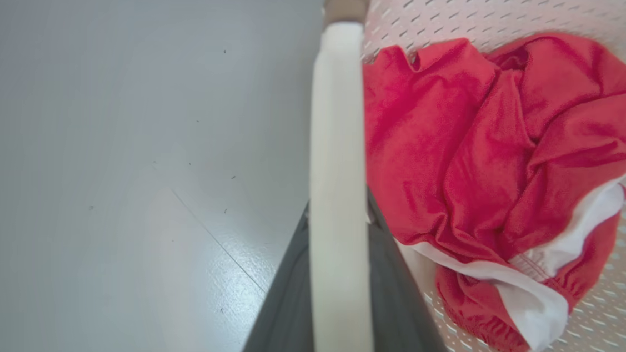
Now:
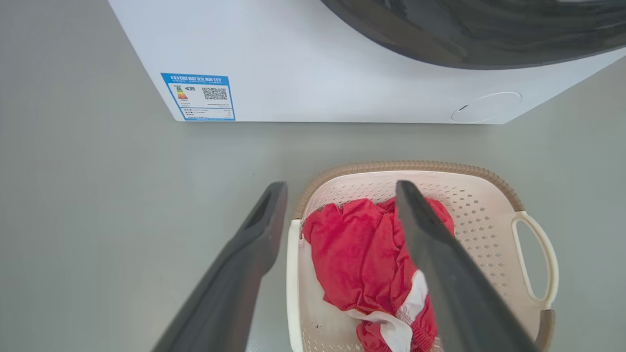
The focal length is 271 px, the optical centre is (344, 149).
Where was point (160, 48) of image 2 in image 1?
out of view
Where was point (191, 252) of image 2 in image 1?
[117, 144]
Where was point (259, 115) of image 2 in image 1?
out of view
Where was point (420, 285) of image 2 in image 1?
[593, 218]
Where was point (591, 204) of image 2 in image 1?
out of view
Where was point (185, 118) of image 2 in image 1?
out of view
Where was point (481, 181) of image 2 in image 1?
out of view
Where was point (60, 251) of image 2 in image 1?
out of view
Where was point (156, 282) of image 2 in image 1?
[62, 199]
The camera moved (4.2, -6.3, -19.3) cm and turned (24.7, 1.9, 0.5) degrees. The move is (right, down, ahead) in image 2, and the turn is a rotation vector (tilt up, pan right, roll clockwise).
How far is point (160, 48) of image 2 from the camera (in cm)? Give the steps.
In image 1: out of view, so can't triangulate
Depth by eye ≈ 25.1 cm
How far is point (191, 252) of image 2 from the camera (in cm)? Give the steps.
In image 1: (117, 144)
Lens distortion: small
Corrected for the turn = (117, 144) rotated by (-24.7, -1.9, -0.5) degrees = (79, 272)
Disparity in x = 79 - 191 = -112 px
Pixels from centre = 79 - 344 = -265 px
Depth = (focal length × move right - pixels from centre × move ahead) / disparity = (271 × 4.2 - (-265) × (-19.3)) / (-112) = (1138.2 - 5114.5) / (-112) = -3976.3 / (-112) = 35.5 cm
